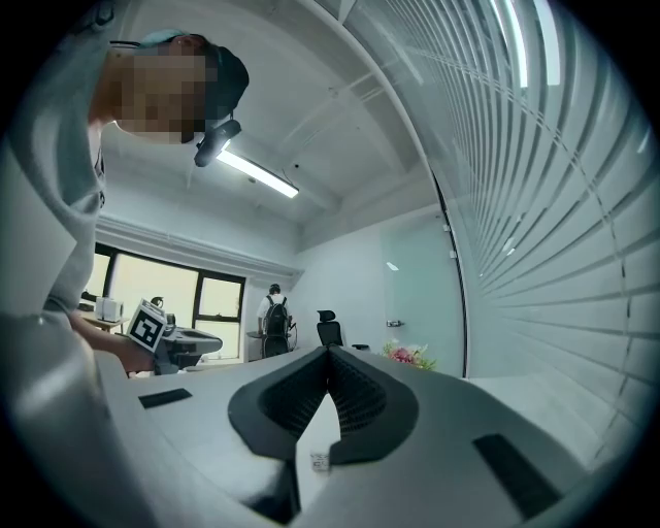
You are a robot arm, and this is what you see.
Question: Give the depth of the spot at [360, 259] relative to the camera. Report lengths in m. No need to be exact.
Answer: About 2.41 m

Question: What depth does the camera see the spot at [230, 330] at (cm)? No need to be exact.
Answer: About 263 cm

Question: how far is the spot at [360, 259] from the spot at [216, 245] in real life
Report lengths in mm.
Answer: About 2313 mm

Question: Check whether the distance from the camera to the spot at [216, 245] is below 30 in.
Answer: No

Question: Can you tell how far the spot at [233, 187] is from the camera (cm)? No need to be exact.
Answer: About 255 cm

